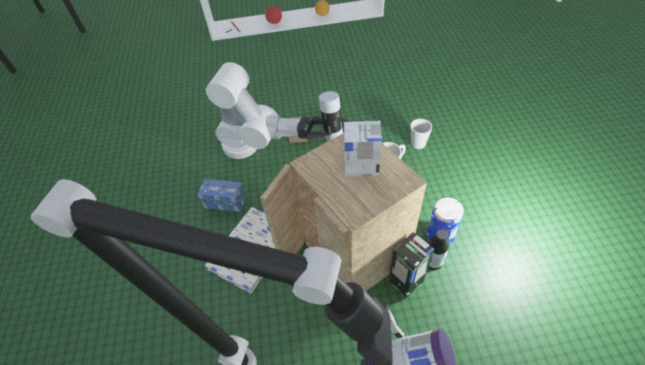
1. Kindly provide the distance between the cup at (417, 138) and the point at (375, 311).
About 0.94 m, straight-line.
2. Kindly provide the distance between the bottle at (331, 114) and the jar at (446, 218).
About 0.45 m, straight-line.
3. Kindly provide the distance between the point at (7, 322) and the box at (222, 195).
About 0.69 m, straight-line.
